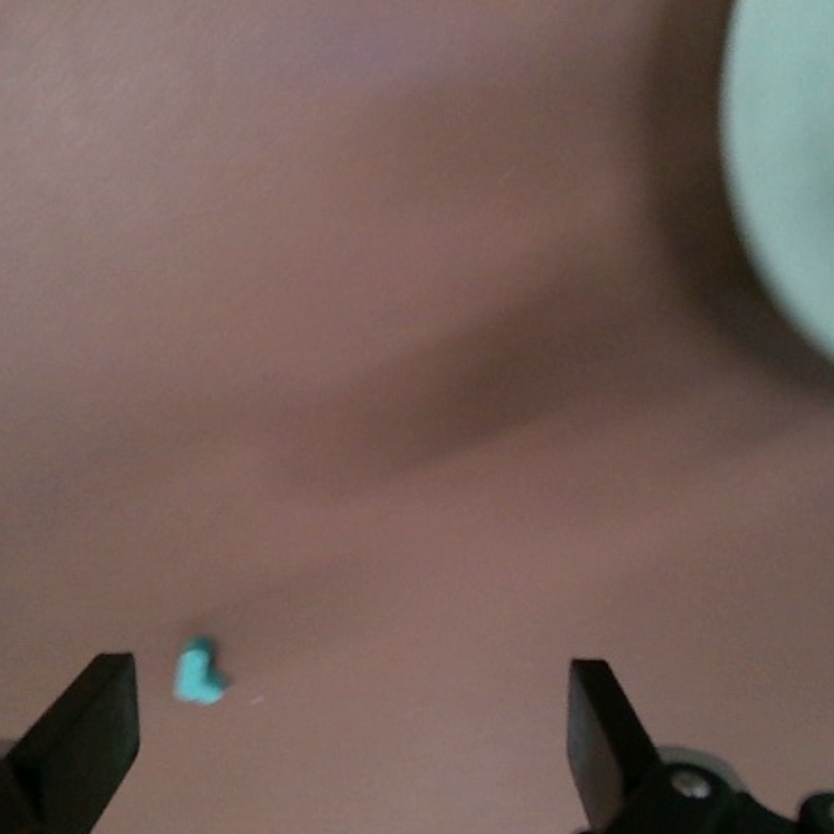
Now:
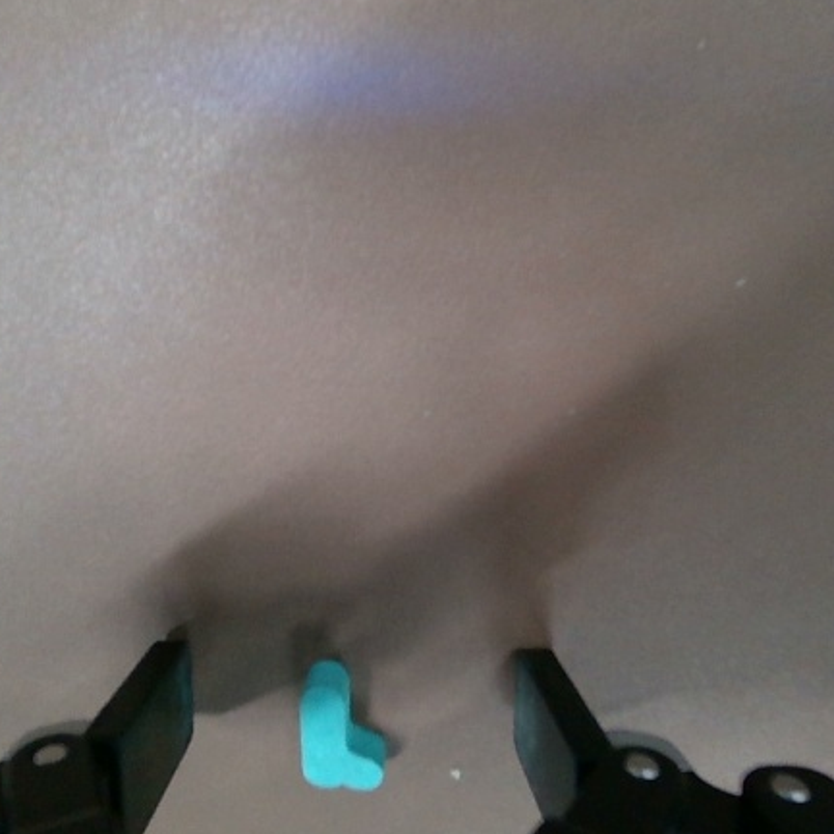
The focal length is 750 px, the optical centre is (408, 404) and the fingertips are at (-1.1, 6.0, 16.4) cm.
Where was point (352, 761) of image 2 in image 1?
[204, 687]
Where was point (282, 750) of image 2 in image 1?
[161, 679]
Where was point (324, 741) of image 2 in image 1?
[189, 676]
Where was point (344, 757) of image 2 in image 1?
[199, 685]
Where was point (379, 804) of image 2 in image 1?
[215, 711]
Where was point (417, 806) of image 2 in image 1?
[237, 714]
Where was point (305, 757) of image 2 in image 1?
[175, 684]
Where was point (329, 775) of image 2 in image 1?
[187, 694]
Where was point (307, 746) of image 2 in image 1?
[181, 678]
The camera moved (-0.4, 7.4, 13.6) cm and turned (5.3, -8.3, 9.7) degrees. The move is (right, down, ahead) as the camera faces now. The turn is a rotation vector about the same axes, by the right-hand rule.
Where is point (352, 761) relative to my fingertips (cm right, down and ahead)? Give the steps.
Same point in image 1: (204, 687)
Lens distortion: small, but there's too little parallax to triangulate reliably
Estimated depth ≈ 14.5 cm
Right of the camera = (x - centre x) * depth / focal length = (352 - 408) * 14.5 / 750 = -1.1 cm
Down from the camera = (y - centre y) * depth / focal length = (761 - 404) * 14.5 / 750 = 6.9 cm
Offset = (right, down, depth) - fingertips = (-1.1, 6.9, 14.5) - (-1.1, 6.0, 16.4) = (0.0, 0.9, -1.9) cm
Is that point where the fingertips would close? yes
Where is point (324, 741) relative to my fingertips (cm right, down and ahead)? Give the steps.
Same point in image 1: (189, 676)
Lens distortion: small, but there's too little parallax to triangulate reliably
Estimated depth ≈ 14.3 cm
Right of the camera = (x - centre x) * depth / focal length = (324 - 408) * 14.3 / 750 = -1.6 cm
Down from the camera = (y - centre y) * depth / focal length = (741 - 404) * 14.3 / 750 = 6.4 cm
Offset = (right, down, depth) - fingertips = (-1.6, 6.4, 14.3) - (-1.1, 6.0, 16.4) = (-0.5, 0.4, -2.1) cm
Is that point where the fingertips would close? yes
